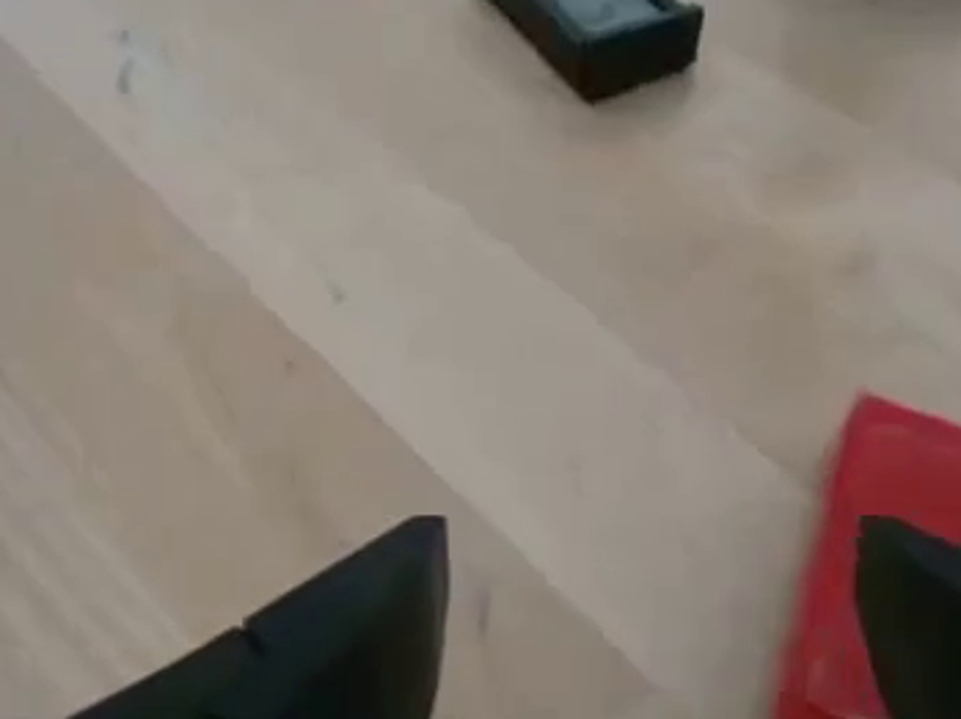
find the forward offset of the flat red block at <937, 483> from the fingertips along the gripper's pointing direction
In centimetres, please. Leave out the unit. 3.5
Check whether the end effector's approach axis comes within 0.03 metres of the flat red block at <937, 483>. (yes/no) no
